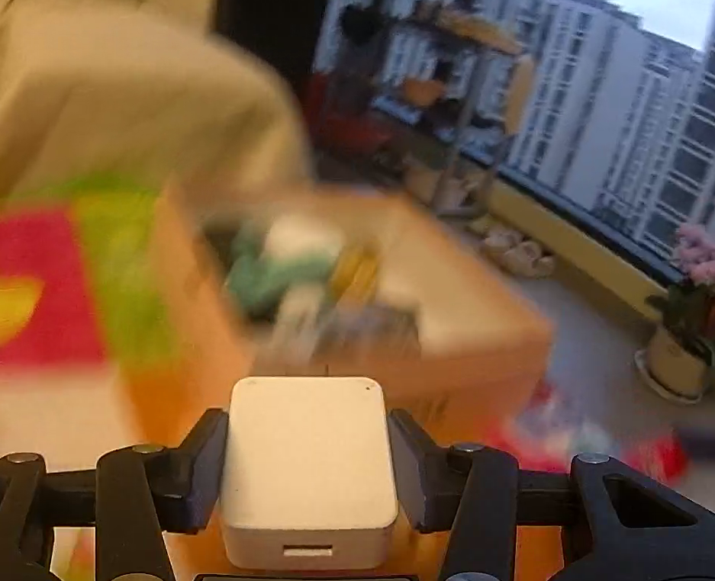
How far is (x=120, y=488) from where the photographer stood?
0.080m

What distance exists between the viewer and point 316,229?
42.3 centimetres

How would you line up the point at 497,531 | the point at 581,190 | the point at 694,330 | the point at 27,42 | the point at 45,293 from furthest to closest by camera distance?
the point at 581,190 > the point at 694,330 > the point at 27,42 > the point at 45,293 > the point at 497,531

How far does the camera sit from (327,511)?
0.367 feet

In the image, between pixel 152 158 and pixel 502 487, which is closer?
pixel 502 487

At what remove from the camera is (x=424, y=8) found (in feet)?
7.131

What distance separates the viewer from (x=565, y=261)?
7.145ft

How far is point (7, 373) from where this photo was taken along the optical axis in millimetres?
255

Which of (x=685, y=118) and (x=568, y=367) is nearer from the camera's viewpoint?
(x=568, y=367)

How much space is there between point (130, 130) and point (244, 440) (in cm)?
40.1

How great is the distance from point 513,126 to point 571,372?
44.81 inches

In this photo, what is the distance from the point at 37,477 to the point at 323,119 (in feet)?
9.525

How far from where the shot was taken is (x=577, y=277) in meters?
2.091

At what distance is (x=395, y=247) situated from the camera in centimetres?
46.6

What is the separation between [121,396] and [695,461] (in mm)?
294

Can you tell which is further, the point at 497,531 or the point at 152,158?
the point at 152,158

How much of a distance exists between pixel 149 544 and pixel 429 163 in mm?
2399

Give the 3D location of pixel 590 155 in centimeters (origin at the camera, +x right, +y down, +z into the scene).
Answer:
(101.0, -57.3, 226.7)

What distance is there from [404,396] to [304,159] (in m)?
0.327

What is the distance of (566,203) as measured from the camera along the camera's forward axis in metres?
2.306

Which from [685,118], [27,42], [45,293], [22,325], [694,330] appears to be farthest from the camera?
[685,118]

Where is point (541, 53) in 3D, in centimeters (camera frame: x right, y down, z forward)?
(85.5, -106.5, 234.7)

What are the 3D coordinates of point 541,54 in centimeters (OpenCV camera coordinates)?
(85.5, -106.1, 234.7)
